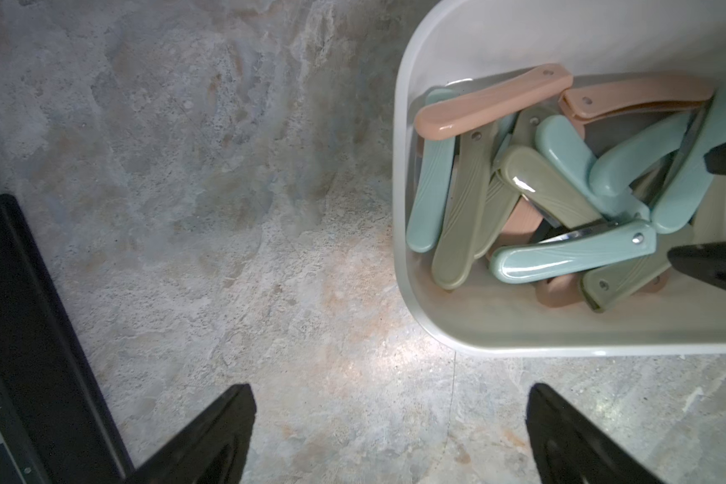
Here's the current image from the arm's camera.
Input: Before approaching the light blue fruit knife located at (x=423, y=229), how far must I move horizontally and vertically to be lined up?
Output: 0.9 inches to the right; 0.6 inches up
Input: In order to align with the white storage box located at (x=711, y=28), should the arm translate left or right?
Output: Right
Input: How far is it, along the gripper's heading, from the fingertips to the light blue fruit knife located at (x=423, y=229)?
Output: 3.7 inches
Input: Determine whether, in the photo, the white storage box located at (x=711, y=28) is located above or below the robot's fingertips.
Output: Above
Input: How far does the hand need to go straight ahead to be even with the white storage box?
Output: 4.4 inches
